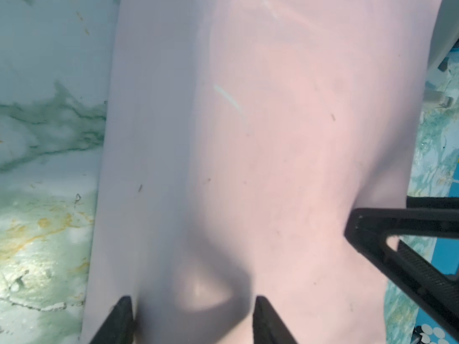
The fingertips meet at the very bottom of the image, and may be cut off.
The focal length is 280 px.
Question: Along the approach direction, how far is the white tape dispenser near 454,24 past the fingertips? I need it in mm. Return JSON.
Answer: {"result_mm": 210}

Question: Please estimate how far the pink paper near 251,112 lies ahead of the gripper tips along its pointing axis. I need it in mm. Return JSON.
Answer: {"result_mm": 15}

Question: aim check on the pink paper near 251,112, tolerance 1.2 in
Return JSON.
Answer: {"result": false}

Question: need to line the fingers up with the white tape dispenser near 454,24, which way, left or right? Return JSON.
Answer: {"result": "right"}

